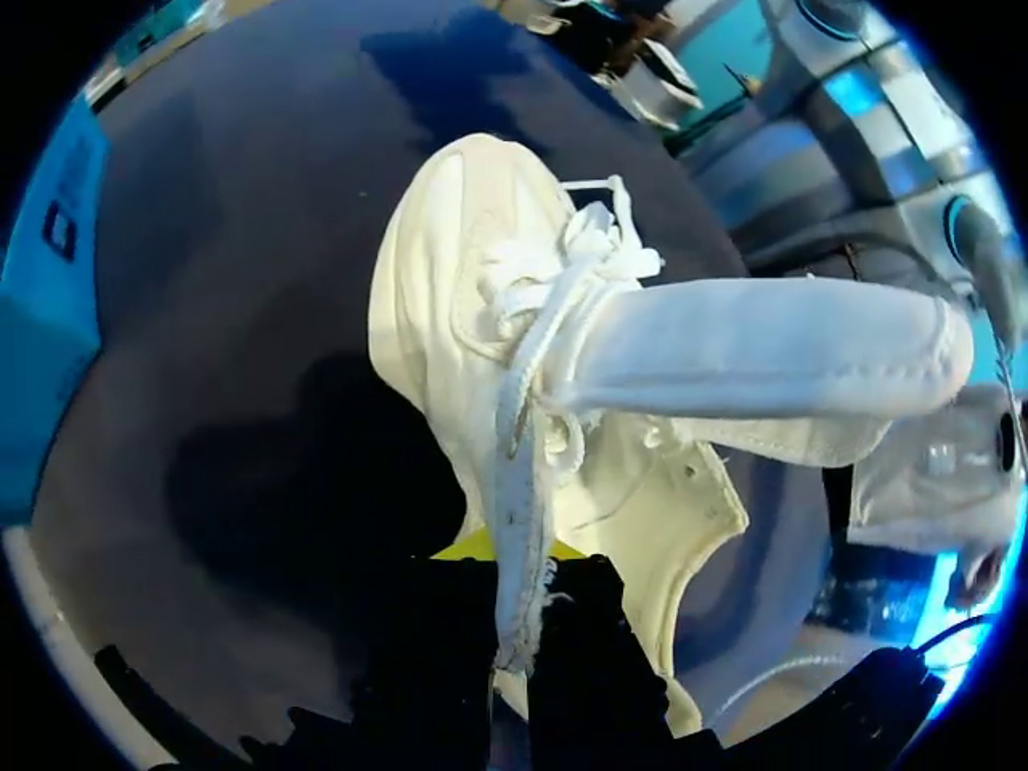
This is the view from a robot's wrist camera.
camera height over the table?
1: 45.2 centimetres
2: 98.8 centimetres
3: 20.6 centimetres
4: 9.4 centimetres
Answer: 3
